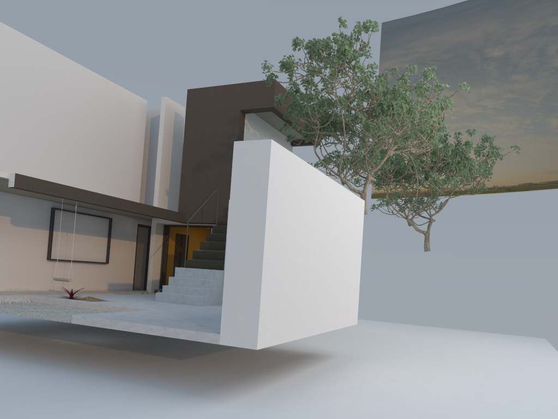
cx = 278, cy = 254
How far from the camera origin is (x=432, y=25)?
74.3 ft

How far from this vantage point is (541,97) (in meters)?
19.3

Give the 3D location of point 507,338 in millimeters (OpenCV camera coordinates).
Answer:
(6943, 2539, 14646)

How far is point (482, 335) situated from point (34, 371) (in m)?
13.1

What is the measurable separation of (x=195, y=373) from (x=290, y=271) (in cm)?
212

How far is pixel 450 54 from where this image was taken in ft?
72.4

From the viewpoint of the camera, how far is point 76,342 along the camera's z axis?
28.6 feet

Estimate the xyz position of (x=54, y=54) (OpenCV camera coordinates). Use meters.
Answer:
(-5.43, -4.85, 11.65)

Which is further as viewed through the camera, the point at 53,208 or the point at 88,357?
the point at 53,208

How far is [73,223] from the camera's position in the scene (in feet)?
40.5

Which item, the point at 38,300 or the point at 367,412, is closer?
the point at 367,412

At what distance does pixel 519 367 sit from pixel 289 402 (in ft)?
19.0

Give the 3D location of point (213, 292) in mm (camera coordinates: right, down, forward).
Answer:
(-1344, 759, 9849)

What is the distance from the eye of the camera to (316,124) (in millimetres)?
11400

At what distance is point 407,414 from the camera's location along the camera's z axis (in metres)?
5.48

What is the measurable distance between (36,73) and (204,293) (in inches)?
262

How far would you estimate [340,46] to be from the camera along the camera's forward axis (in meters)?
8.85

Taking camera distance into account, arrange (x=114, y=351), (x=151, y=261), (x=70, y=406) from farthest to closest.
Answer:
(x=151, y=261)
(x=114, y=351)
(x=70, y=406)

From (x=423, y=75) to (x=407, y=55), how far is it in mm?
14678

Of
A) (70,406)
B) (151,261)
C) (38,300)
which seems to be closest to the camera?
(70,406)

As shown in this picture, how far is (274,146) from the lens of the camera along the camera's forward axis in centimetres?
550

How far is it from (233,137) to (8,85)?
207 inches

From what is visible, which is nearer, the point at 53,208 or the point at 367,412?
the point at 367,412
